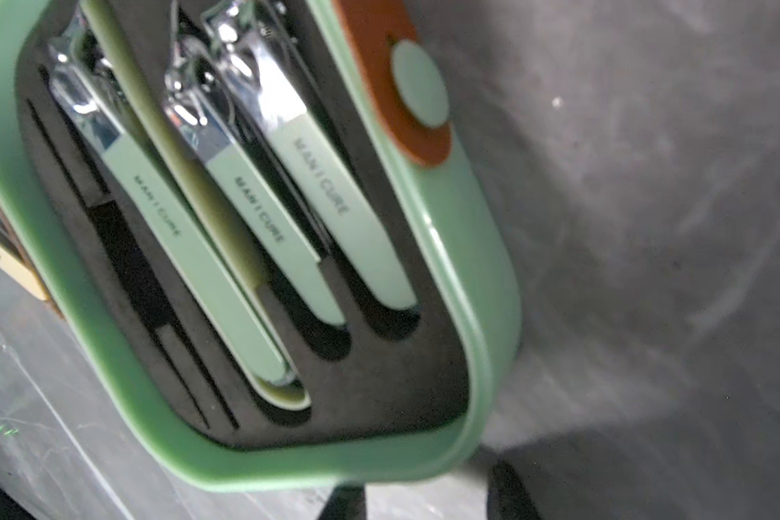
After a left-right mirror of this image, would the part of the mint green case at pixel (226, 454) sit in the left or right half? right
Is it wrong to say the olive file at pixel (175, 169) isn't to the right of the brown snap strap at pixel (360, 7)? no
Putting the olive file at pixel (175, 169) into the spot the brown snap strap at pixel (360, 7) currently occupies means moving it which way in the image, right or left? right
